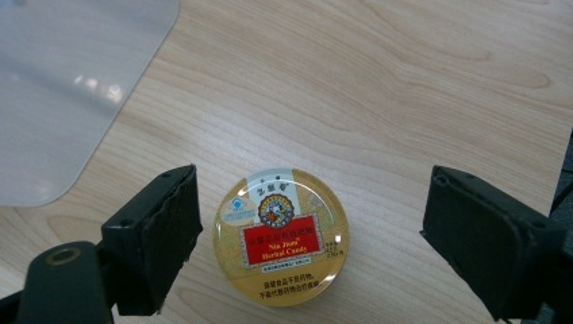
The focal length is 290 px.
- width of the round tin in scene: 0.07 m
- the round tin camera distance: 0.15 m
